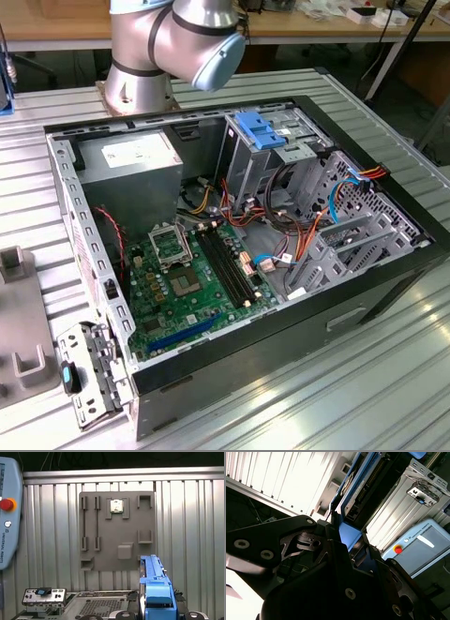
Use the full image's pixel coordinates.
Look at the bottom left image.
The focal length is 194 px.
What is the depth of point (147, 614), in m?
0.127
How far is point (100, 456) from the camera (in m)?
1.352
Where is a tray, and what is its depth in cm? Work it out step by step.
Position in the image: (116, 529)
Edges: (117, 491), (118, 570)
Span in pixels = sqrt((118 - 117)**2 + (570 - 491)**2) = 79 px
Actual span ~ 21.7 cm
Distance from the camera = focal length * actual span / span in pixels = 194 * 21.7 / 79 = 53.3 cm
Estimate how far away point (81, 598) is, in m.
0.480
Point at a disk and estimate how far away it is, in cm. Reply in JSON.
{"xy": [155, 595], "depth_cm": 13.2}
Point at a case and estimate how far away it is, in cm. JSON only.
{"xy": [81, 605], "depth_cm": 44.4}
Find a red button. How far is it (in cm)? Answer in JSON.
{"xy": [6, 503], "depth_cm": 47.8}
